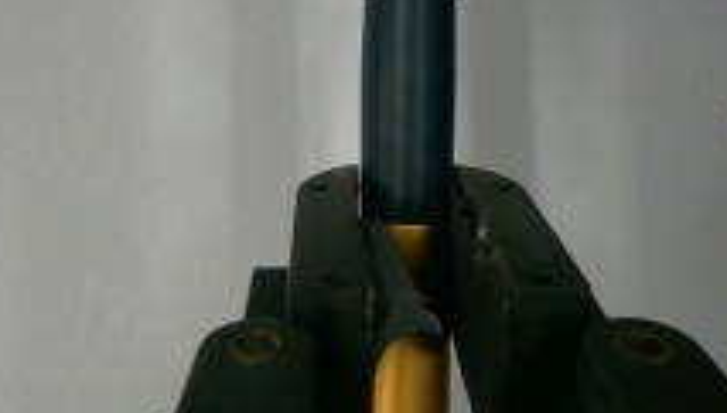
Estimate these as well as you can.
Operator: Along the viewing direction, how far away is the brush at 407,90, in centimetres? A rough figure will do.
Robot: The camera is 9 cm from the brush at 407,90.
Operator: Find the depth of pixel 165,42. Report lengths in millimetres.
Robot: About 164 mm.
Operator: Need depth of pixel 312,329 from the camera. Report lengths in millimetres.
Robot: The depth is 71 mm.
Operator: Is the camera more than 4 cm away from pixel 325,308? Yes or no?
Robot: Yes.
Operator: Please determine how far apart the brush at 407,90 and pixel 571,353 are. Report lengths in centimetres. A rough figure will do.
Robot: Straight line: 4 cm.
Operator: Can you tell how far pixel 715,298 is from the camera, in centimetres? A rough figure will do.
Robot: Roughly 16 cm from the viewpoint.
